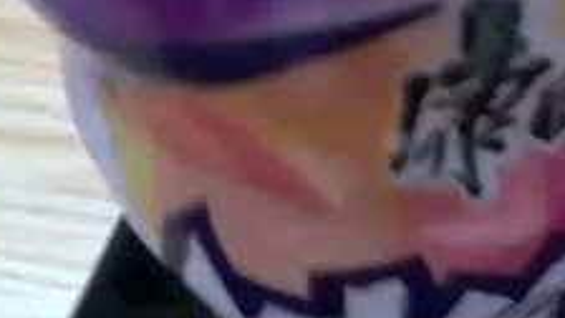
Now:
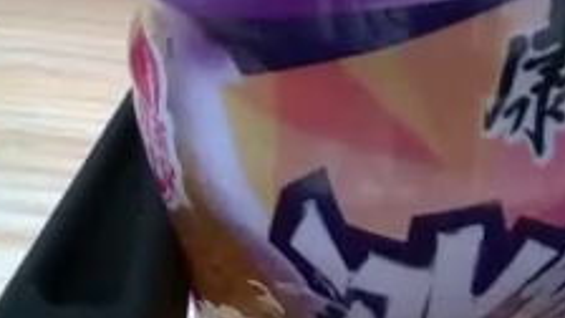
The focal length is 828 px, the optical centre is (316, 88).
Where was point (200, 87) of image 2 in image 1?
moved
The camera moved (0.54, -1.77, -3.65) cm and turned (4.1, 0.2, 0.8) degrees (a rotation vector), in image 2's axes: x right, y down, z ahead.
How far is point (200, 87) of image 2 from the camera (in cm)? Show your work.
Match in image 1: it moved, so can't triangulate
Estimated depth ≈ 7.3 cm
